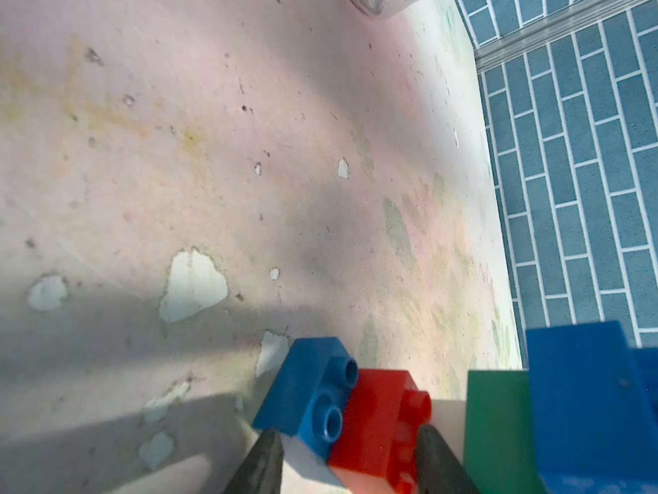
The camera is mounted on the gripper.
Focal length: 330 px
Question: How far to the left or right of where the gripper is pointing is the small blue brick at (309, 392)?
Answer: 0.4 inches to the left.

